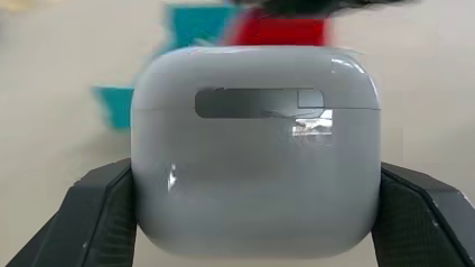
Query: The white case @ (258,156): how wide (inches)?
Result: 2.0 inches
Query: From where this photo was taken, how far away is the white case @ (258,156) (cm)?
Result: 8.8 centimeters
